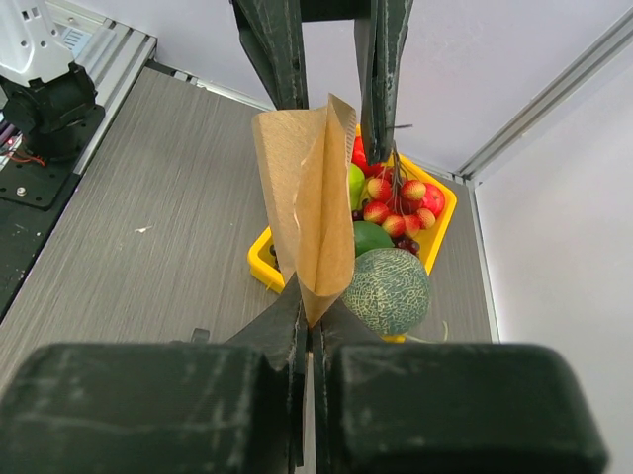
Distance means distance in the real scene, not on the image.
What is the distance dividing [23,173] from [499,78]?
0.790 meters

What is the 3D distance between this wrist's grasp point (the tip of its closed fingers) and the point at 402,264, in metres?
0.352

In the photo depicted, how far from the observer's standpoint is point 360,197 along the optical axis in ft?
2.172

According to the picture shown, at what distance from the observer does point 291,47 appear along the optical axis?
0.470 ft

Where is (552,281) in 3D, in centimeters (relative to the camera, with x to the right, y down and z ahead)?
(38.6, 7.5, 63.2)

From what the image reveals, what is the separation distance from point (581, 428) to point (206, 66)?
845mm

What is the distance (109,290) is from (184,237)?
4.77 inches

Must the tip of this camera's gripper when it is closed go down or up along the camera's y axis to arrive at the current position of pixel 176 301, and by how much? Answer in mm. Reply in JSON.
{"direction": "down", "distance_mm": 68}

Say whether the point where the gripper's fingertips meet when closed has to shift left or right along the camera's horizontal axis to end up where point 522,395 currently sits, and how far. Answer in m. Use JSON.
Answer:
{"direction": "right", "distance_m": 0.020}

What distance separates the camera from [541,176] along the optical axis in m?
0.718

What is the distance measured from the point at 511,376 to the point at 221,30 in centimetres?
79.0

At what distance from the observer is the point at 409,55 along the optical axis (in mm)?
703

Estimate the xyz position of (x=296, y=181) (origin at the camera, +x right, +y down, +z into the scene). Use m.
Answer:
(-0.008, -0.021, 0.150)

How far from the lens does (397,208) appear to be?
0.653m

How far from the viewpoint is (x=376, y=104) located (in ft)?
0.496

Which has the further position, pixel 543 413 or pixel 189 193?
pixel 189 193

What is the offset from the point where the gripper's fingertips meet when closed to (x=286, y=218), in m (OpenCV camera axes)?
(-0.010, -0.025, 0.008)

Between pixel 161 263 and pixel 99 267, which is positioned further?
pixel 161 263

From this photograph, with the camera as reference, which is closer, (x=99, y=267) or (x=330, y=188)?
(x=330, y=188)

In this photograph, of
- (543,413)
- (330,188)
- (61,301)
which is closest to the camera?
(543,413)

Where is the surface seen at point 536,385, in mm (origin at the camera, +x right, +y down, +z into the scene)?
(19, 13, 33)

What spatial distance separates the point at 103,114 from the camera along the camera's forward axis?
59.3 cm

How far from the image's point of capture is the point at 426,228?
0.662 meters

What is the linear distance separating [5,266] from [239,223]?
29.4 centimetres

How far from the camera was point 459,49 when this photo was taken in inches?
26.90

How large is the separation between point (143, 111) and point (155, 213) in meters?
0.201

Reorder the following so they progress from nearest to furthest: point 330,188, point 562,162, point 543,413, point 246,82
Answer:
point 543,413
point 330,188
point 562,162
point 246,82
